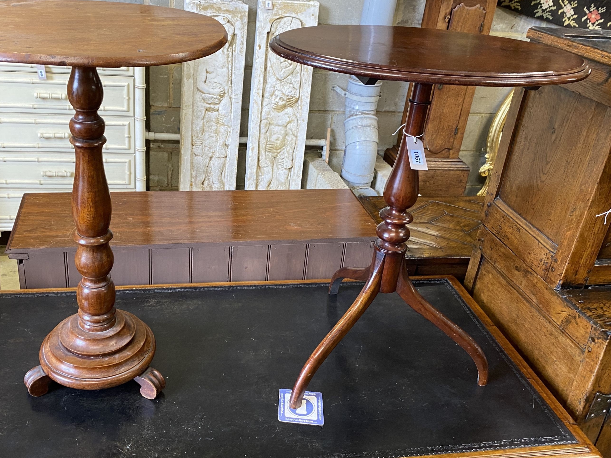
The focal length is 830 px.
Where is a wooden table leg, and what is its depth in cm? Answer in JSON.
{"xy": [98, 319], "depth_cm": 160.6}
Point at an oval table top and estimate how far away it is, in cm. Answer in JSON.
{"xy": [429, 55], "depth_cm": 147.9}
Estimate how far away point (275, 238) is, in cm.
198.1
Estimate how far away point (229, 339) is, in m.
1.793
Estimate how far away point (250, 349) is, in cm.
176.7
